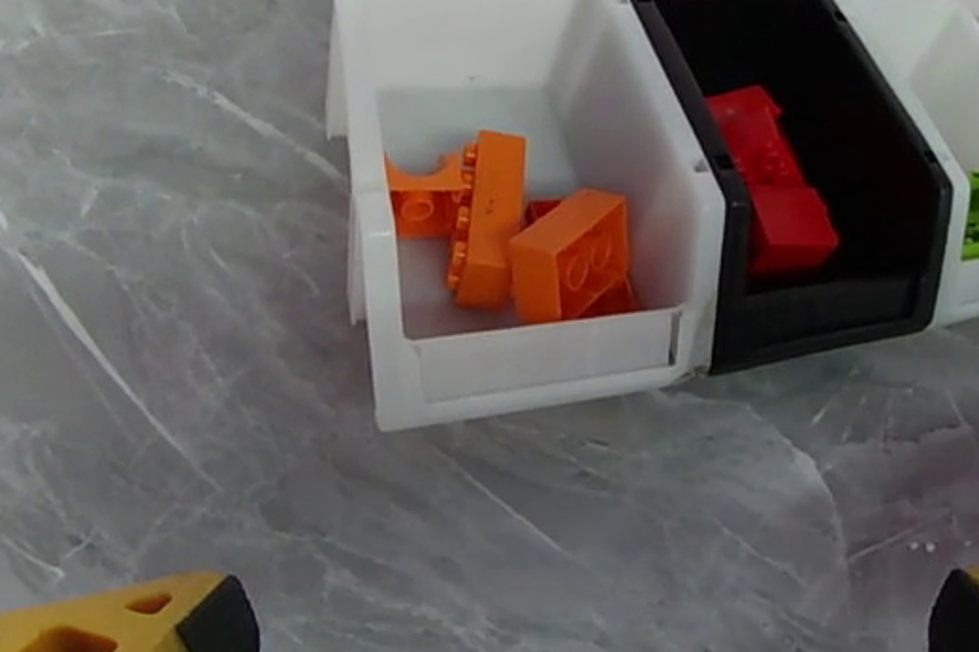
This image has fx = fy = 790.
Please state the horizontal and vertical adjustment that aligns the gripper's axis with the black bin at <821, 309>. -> right: 8.7 centimetres, down: 8.0 centimetres
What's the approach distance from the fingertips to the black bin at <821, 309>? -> 19.7 centimetres
